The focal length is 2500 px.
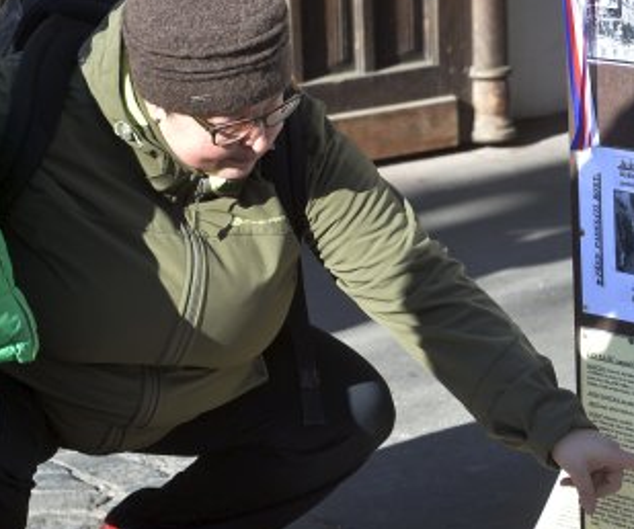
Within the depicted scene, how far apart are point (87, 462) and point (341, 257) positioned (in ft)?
5.13

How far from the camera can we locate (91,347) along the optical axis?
4104 mm

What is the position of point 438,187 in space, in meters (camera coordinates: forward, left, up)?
(7.83, -0.38, 0.24)

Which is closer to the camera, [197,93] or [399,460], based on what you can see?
[197,93]

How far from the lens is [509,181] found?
792 centimetres

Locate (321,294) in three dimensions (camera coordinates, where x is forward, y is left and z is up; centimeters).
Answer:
(682, -1, -8)

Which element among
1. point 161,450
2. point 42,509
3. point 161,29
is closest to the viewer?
point 161,29

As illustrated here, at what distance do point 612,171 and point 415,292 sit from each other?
0.38 meters

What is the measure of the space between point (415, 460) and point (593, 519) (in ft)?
4.11

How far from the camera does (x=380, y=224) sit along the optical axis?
4.20m

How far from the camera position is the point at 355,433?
4.47 meters

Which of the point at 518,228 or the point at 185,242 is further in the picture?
the point at 518,228

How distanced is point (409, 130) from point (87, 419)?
3989 millimetres

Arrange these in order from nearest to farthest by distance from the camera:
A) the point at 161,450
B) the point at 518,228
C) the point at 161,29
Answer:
the point at 161,29 < the point at 161,450 < the point at 518,228

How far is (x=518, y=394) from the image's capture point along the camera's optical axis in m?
4.06

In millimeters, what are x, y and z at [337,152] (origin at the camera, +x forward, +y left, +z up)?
(4197, -34, 187)

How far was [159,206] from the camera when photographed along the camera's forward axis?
13.3 ft

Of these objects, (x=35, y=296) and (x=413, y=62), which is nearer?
(x=35, y=296)

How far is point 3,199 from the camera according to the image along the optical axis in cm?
402

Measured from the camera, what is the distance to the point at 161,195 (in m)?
4.06

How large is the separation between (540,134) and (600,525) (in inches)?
167

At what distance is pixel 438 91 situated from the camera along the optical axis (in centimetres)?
818

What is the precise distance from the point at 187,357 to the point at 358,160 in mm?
440
